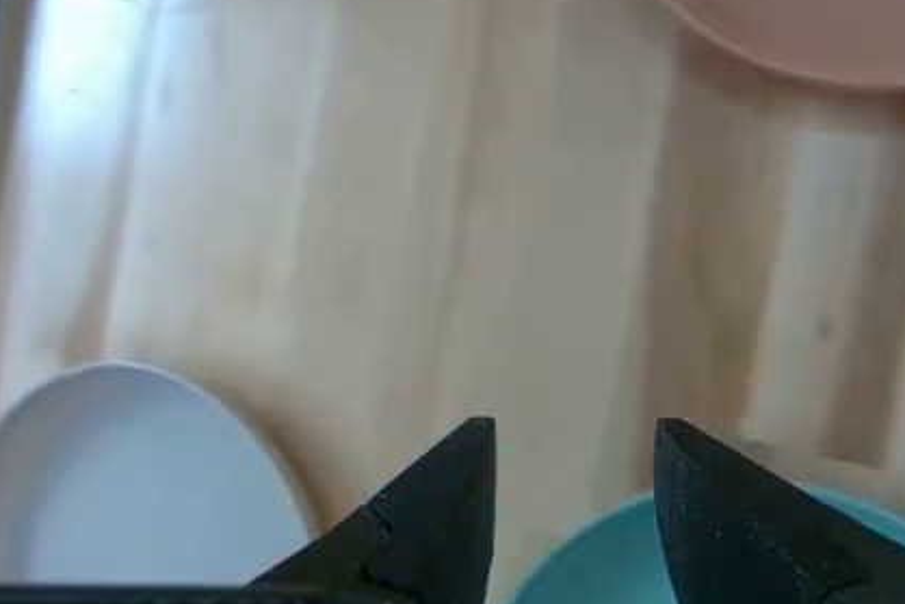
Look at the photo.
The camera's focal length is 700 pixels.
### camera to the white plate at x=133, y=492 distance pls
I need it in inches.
About 11.8 inches.

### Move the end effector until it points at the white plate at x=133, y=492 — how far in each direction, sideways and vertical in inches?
Left 7.0 inches / down 4.4 inches.

